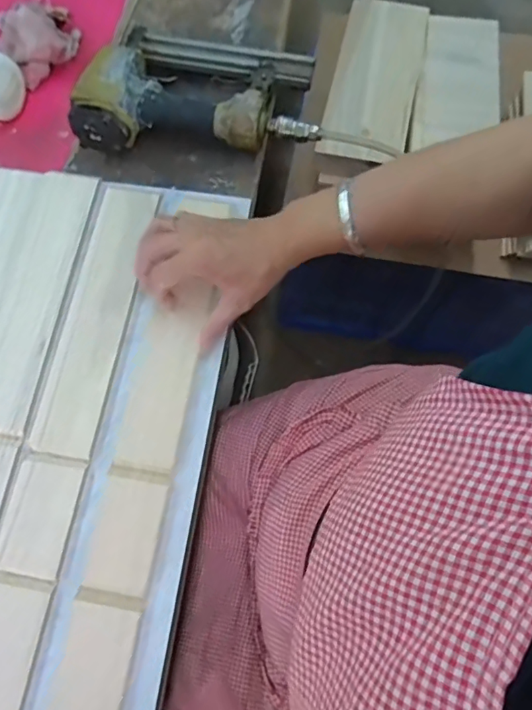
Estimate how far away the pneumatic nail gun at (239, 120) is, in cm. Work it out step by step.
Opposite edges: (97, 53), (306, 89)
Real span ≈ 23.0 cm
Span in pixels = √((306 − 97)² + (89 − 53)²) = 212 px
Focal length ≈ 500 px
Distance from the camera = focal length × real span ÷ span in pixels = 500 × 23.0 ÷ 212 = 54.2 cm
